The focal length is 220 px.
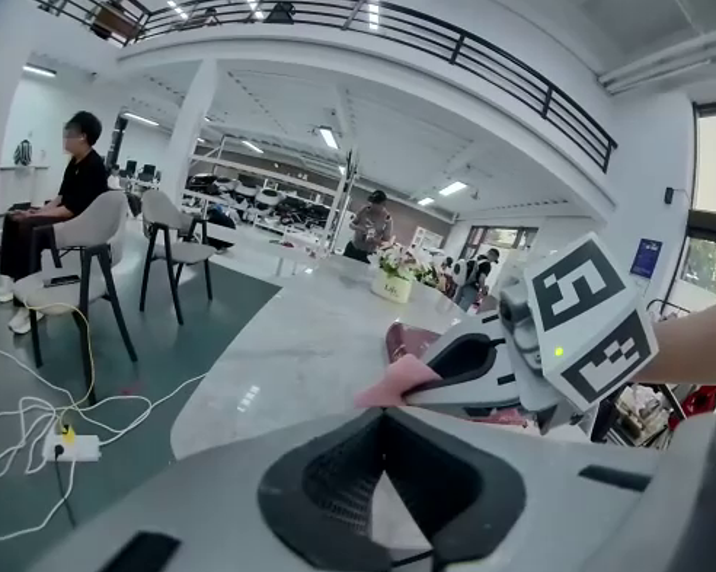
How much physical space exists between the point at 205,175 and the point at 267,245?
1.20 meters

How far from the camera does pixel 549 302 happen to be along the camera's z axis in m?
0.11

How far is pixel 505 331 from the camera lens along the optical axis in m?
0.15

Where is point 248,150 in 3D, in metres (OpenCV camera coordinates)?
(-2.821, -3.446, 4.916)

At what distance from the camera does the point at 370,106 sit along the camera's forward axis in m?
2.75

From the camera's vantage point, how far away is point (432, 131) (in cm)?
279.7

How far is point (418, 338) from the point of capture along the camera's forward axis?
35.9cm

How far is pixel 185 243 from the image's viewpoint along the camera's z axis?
4.804 feet

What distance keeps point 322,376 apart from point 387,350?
146 millimetres

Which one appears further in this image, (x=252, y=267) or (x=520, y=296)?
(x=252, y=267)

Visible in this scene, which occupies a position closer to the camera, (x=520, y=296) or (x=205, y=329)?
(x=520, y=296)

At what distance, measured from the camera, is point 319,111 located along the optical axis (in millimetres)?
3273

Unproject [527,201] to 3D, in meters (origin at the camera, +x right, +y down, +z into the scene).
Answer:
(3.146, -1.653, 3.347)

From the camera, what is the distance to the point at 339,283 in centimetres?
68.7

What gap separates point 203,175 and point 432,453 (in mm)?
3336

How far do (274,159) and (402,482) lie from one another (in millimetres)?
6277

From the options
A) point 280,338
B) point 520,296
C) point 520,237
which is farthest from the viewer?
point 520,237

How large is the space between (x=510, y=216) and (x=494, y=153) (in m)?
1.95

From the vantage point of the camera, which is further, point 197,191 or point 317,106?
point 317,106

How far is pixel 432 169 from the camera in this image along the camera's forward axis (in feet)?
13.32

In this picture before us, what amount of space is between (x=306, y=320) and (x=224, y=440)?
25.1 cm

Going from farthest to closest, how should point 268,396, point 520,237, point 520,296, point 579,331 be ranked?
point 520,237 > point 268,396 > point 520,296 > point 579,331

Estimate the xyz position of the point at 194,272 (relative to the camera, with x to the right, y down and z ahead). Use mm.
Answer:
(-1716, -155, 2057)
